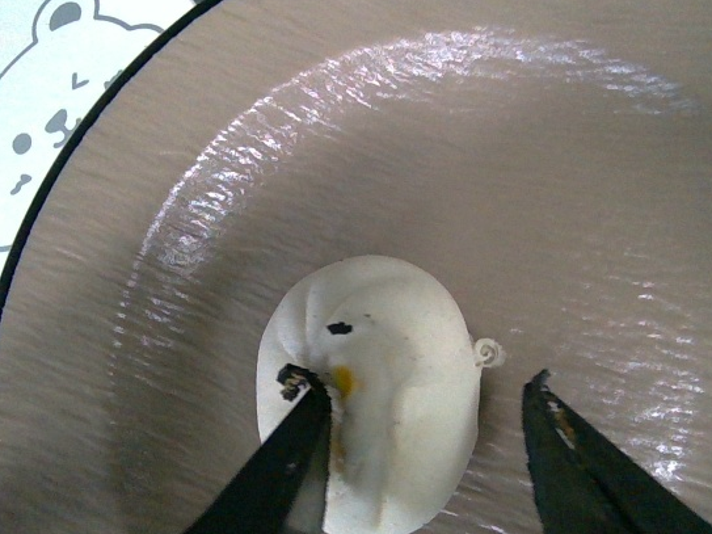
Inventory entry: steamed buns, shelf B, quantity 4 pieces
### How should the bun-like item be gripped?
Grip it gently by its sides so it isn't squashed or torn.

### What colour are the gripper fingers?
Mostly black

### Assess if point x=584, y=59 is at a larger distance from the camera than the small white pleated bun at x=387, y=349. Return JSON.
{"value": true}

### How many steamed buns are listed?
The inventory lists 4 pieces.

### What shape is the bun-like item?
A rounded oval

